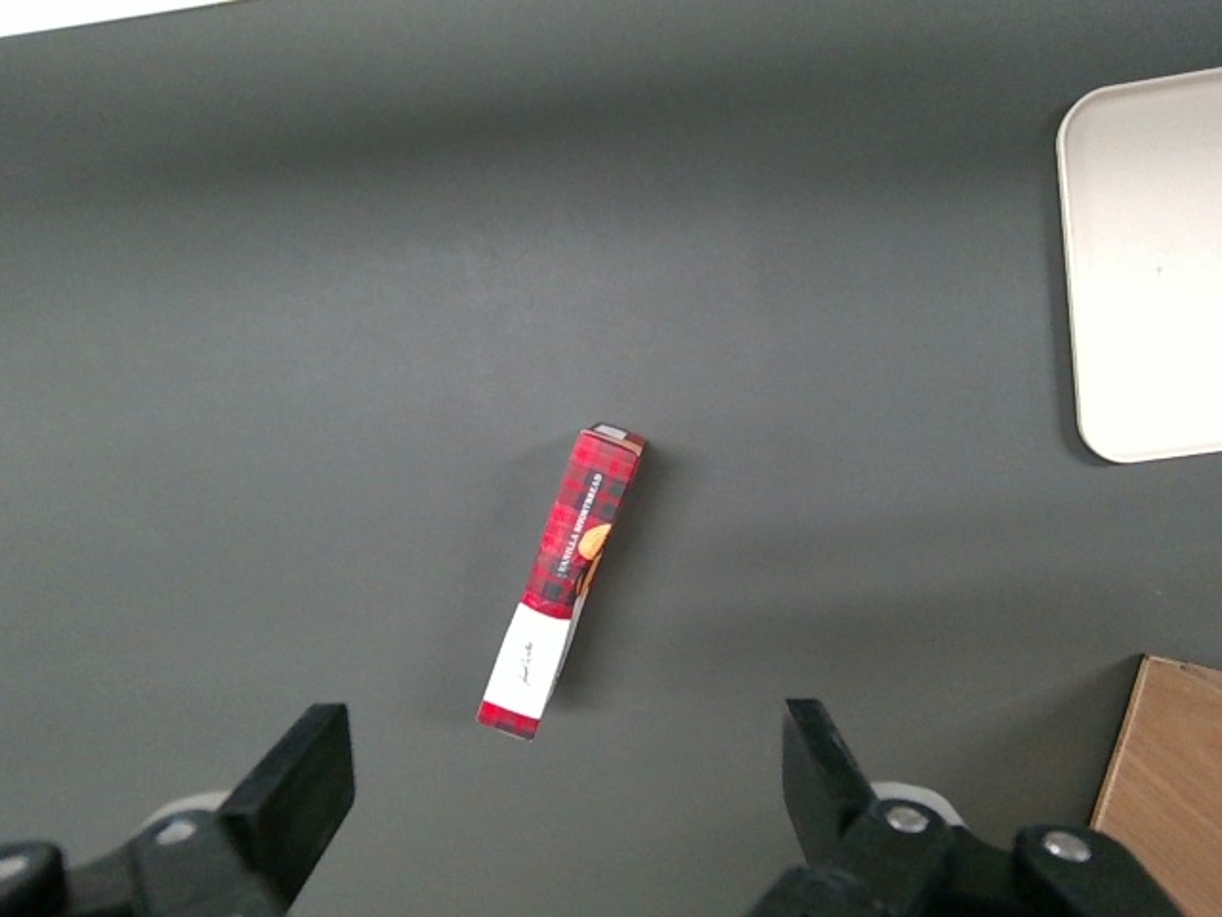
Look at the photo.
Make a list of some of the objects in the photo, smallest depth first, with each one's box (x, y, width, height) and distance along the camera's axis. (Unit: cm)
red plaid box: [477, 424, 168, 315], 48.8 cm
white plastic tray: [1058, 69, 164, 393], 53.2 cm

